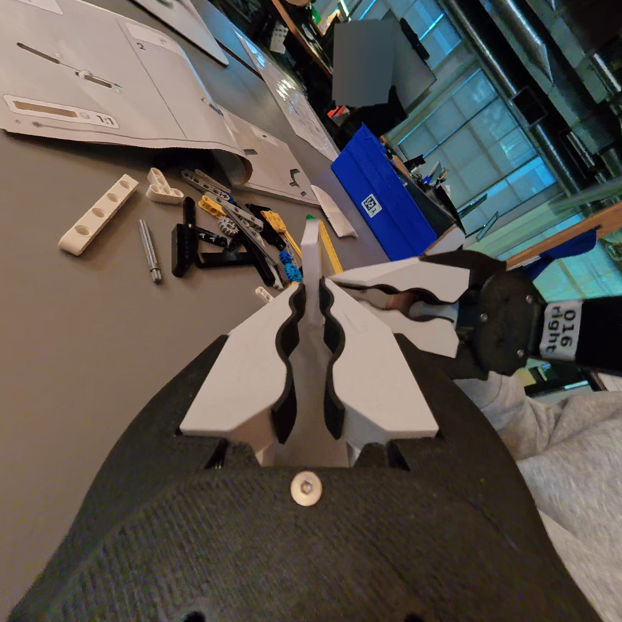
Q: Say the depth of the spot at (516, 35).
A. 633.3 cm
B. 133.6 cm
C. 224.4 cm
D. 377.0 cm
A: D.
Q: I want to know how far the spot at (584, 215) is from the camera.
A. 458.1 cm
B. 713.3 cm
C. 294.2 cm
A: A.
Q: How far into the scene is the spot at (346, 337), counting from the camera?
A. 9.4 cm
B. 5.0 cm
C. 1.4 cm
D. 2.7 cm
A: A.
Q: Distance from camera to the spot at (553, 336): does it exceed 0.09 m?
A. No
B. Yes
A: B.
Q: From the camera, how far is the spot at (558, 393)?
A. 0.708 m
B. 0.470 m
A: A.
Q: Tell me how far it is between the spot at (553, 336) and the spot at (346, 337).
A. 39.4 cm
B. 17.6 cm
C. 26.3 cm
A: B.
